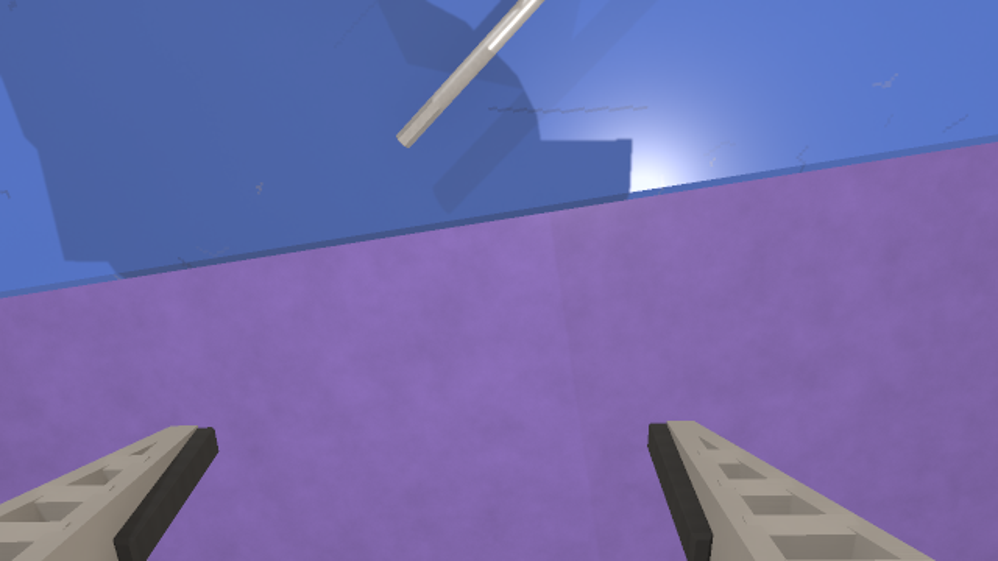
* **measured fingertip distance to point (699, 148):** 82 mm
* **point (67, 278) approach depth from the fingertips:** 60 mm
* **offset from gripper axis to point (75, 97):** 77 mm left / 39 mm up
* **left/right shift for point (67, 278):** 87 mm left
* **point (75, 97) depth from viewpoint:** 134 mm
